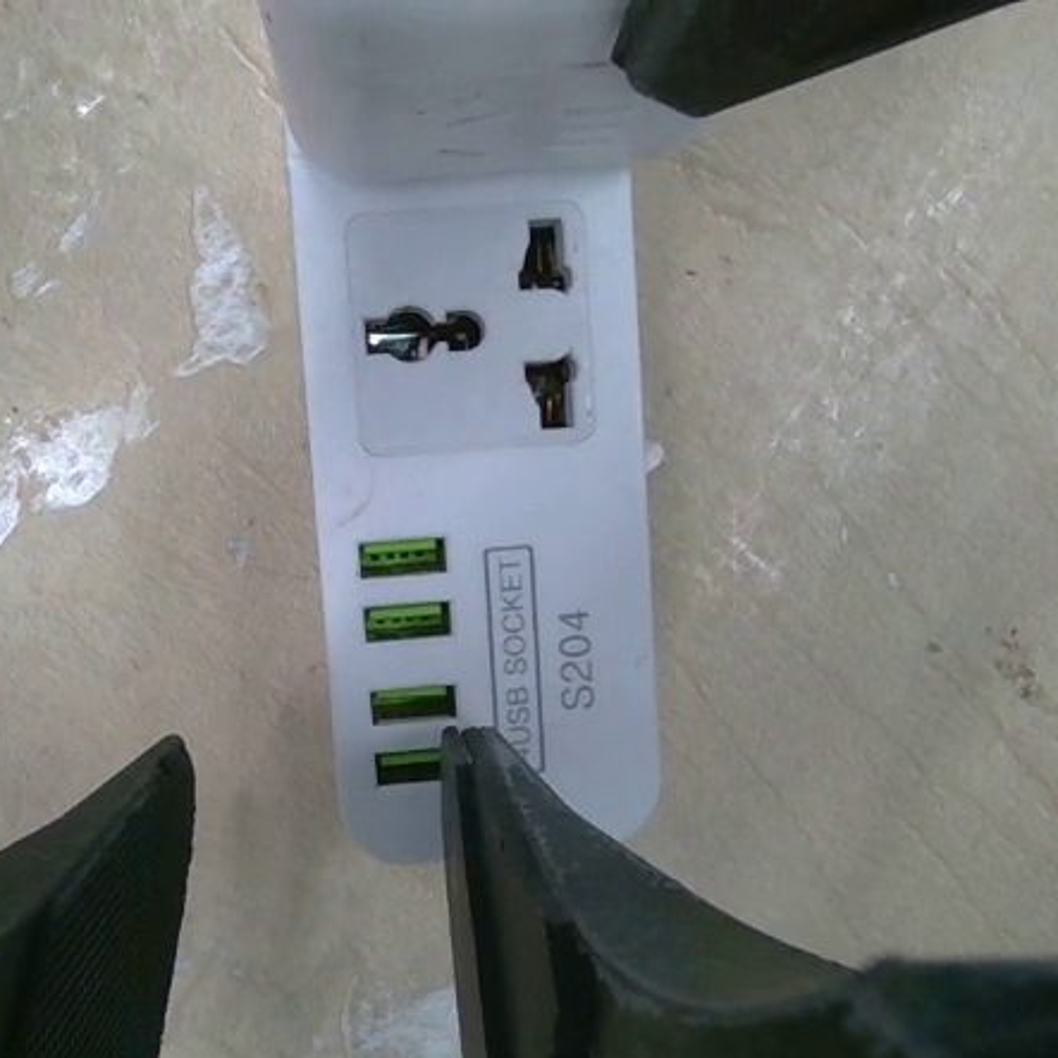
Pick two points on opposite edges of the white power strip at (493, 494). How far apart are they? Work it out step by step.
True span ≈ 4.8 cm
Opposite edges: (316, 507), (644, 484)
Apparent span = √((644 − 316)² + (507 − 484)²) = 329 px
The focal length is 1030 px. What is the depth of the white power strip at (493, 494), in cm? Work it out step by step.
Distance from the camera = focal length × true span / apparent span = 1030 × 4.8 / 329 = 15.0 cm
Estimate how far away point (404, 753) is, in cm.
15.1
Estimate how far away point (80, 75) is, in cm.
16.9
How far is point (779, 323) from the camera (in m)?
0.18
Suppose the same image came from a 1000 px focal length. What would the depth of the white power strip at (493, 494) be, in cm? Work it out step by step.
Distance from the camera = focal length × true span / apparent span = 1000 × 4.8 / 329 = 14.6 cm
